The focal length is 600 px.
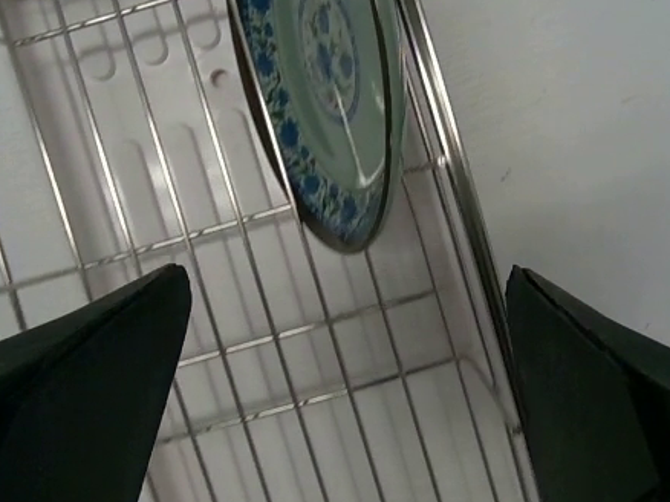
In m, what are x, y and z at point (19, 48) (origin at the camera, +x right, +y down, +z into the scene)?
(-0.167, -0.108, 0.319)

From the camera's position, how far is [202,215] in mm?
313

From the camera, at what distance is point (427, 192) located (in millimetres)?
304

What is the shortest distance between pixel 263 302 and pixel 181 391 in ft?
0.223

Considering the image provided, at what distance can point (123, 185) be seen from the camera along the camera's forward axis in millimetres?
317

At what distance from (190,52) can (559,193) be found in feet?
0.670

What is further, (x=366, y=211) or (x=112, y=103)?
(x=112, y=103)

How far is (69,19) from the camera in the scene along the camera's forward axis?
12.13 inches

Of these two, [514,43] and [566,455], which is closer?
[566,455]

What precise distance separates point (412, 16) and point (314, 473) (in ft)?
0.801

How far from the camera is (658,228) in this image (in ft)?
1.012

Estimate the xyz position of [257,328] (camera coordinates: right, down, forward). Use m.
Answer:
(-0.040, 0.040, 0.319)

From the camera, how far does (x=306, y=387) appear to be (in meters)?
0.320

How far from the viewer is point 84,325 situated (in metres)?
0.105

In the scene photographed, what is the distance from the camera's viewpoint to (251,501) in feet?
1.090

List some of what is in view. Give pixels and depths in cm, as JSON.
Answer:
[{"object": "blue-patterned plate", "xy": [320, 39], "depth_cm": 22.0}]

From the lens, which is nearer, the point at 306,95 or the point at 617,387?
the point at 617,387

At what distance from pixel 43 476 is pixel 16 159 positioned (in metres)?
0.283
